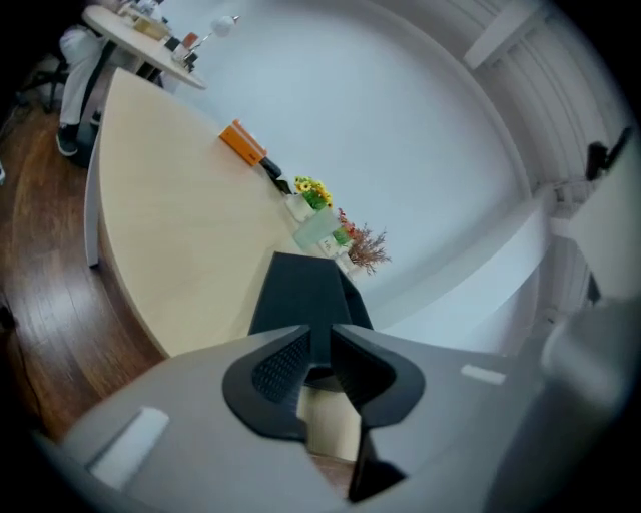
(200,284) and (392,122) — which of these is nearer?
(200,284)

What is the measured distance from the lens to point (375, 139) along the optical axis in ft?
2.870

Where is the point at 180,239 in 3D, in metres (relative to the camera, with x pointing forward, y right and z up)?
(0.134, -0.159, 0.017)

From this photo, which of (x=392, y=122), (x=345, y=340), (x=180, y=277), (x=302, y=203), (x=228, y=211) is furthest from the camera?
(x=392, y=122)

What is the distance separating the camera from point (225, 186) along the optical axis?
0.869 ft

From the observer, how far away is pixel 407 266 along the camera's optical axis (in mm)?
1082

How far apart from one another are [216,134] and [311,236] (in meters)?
0.441

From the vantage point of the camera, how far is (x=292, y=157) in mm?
968

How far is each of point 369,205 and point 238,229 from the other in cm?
95.3

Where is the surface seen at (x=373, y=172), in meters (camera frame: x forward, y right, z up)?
(0.942, 0.358, 0.571)

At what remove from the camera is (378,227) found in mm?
1040

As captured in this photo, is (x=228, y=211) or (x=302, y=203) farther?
(x=302, y=203)

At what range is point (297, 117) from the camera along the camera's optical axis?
877 mm

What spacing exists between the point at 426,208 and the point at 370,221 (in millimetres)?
439

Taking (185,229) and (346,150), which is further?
(346,150)

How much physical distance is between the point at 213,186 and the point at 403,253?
117.3 cm

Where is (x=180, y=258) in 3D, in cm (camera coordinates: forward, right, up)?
(12.5, -14.8, -0.3)

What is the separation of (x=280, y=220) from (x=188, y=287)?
1.114ft

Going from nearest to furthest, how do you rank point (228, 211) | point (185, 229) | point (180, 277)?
point (180, 277), point (185, 229), point (228, 211)

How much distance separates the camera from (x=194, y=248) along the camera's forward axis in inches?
5.76

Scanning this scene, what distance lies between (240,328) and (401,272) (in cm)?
119.4

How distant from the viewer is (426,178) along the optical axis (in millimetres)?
896

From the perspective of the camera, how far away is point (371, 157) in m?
0.915
